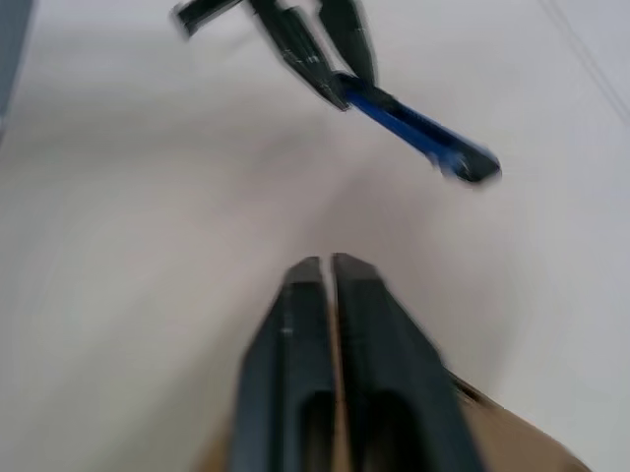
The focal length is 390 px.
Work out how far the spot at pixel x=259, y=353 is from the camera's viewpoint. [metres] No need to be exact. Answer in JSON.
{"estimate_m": 0.06}
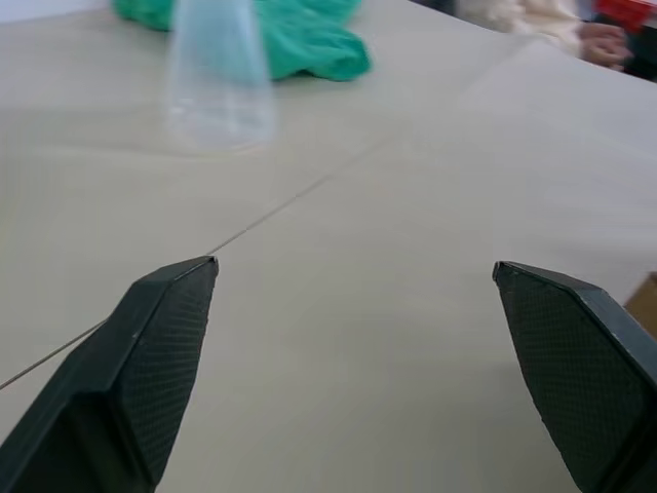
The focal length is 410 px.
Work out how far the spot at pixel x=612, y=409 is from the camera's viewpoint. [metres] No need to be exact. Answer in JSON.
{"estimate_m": 0.06}
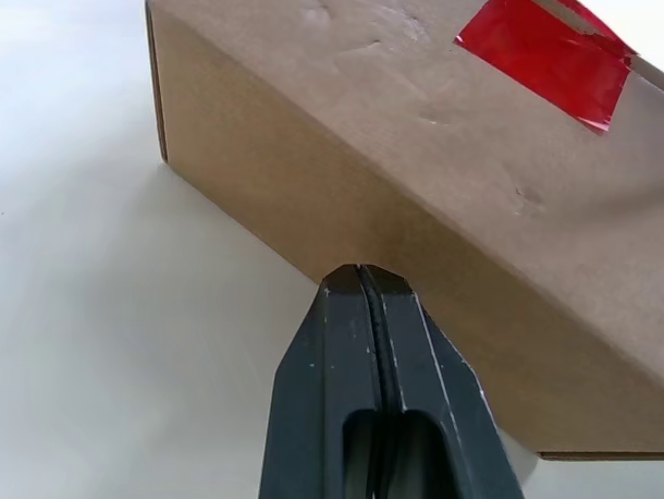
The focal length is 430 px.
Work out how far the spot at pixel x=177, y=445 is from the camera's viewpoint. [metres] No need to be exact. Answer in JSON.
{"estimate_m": 0.10}
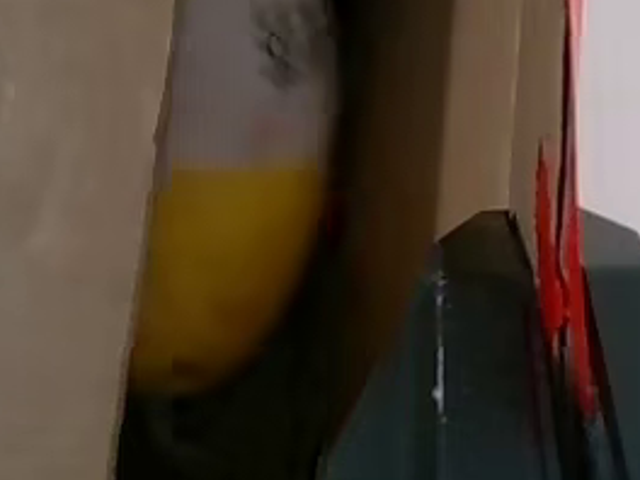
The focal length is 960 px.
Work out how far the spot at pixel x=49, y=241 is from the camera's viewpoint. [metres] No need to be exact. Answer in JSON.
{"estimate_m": 0.10}
